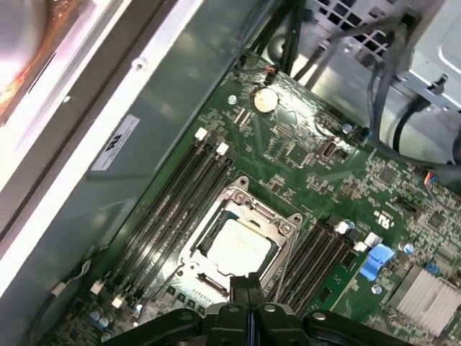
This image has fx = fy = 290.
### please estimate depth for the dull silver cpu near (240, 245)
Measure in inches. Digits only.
9.2

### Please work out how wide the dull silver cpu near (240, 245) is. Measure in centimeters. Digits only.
4.4

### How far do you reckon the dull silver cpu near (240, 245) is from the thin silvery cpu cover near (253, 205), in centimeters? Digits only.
3.4

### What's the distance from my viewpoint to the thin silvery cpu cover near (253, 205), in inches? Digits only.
9.3

